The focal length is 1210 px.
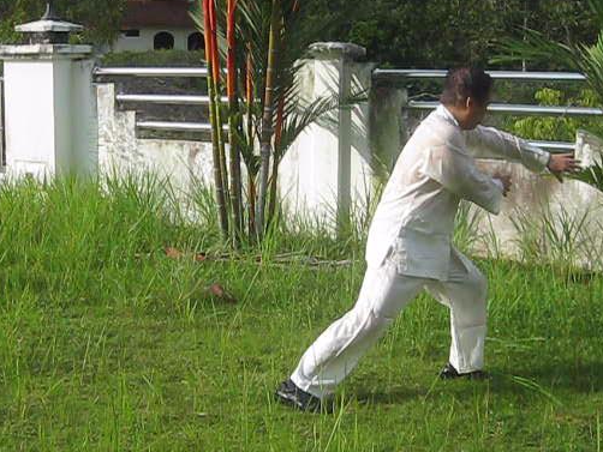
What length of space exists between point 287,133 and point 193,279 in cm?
189

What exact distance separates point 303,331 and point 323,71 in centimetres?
314

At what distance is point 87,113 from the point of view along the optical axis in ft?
37.3

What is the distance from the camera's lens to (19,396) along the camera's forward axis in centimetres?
546

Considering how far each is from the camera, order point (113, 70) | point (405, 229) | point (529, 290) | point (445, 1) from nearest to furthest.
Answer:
point (405, 229)
point (529, 290)
point (113, 70)
point (445, 1)

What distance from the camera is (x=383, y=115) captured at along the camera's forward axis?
9259 mm

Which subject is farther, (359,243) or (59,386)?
(359,243)

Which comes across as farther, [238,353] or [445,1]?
[445,1]

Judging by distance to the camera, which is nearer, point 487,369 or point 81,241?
point 487,369

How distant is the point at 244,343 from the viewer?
645 cm

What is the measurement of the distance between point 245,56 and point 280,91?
0.40 meters

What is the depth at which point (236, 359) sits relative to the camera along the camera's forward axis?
243 inches

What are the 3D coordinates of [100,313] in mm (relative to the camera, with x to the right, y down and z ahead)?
(-1183, 516, 7108)

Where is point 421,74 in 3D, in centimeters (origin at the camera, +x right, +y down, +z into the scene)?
(89, -113, 900)

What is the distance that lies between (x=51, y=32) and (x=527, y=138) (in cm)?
458

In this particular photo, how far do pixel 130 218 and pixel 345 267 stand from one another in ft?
5.96

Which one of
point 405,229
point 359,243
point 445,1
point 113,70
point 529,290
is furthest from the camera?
point 445,1

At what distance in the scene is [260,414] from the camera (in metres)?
5.28

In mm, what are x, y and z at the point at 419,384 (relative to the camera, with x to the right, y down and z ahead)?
(569, 762, 5821)

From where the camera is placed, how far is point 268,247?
8.38m

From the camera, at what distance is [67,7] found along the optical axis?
75.0 ft

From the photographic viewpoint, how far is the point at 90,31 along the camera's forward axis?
23.4 meters

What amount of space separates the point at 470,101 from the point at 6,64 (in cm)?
726
